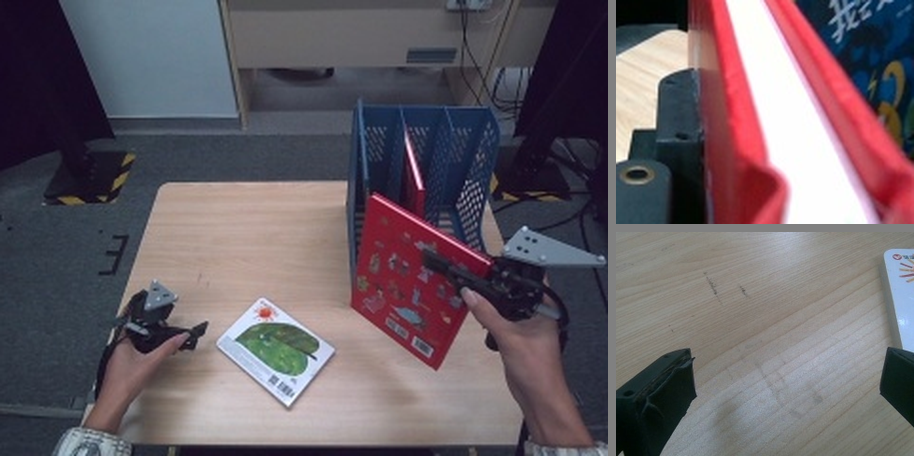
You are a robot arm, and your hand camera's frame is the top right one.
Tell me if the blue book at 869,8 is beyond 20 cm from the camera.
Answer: Yes
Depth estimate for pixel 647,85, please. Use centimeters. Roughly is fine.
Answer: Approx. 65 cm
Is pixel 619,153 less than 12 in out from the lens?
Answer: No
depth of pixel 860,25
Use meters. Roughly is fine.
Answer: Approx. 0.29 m
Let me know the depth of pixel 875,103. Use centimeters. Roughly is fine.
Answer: Approx. 33 cm
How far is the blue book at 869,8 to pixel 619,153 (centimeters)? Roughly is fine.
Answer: Approx. 36 cm
